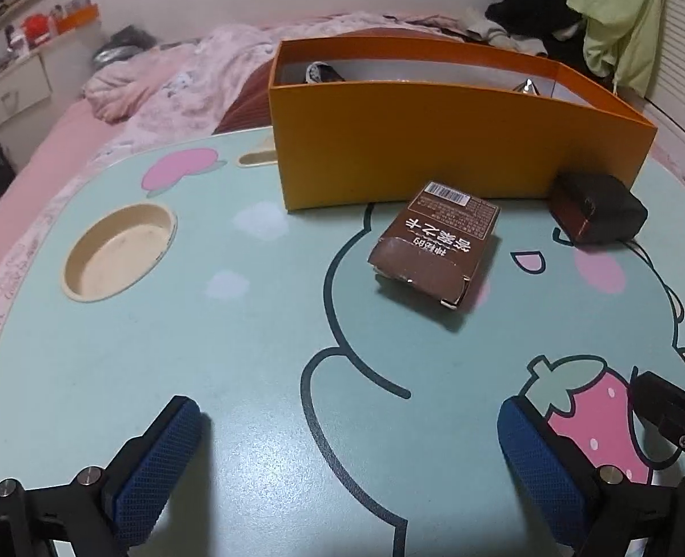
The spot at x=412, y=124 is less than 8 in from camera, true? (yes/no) Yes
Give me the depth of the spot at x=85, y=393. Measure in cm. Roughly 11.3 cm
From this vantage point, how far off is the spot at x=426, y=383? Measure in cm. Roughly 11.6 cm
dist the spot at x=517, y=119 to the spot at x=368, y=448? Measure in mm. Roughly 155 mm
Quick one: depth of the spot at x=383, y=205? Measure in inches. Roughly 7.0 in
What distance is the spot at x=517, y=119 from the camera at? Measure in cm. Roughly 14.1 cm
